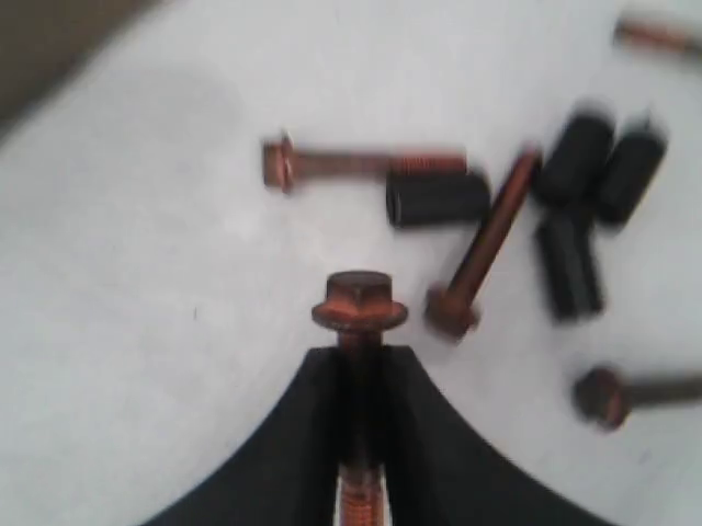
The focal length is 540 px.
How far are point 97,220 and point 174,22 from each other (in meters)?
0.066

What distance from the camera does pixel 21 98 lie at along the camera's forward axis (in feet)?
0.537

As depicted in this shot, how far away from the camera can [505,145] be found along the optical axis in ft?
0.553

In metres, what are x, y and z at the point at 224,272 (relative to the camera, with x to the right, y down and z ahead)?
(-0.038, 0.010, 0.163)

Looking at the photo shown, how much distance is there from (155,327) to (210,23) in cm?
9.5

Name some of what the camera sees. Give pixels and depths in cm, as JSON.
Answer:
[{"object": "copper bolt", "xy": [359, 302], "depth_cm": 10.2}]

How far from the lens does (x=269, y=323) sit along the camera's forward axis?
162mm

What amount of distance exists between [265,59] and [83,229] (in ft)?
0.248

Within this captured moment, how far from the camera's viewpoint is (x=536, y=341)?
16.4cm

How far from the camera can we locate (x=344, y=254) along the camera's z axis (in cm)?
16.5

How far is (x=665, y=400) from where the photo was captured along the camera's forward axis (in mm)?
163

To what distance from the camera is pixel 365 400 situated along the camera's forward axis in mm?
105

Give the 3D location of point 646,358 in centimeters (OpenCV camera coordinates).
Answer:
(8.9, 3.6, 16.4)

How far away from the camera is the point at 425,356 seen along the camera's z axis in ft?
0.532

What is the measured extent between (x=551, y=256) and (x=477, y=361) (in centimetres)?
3.8
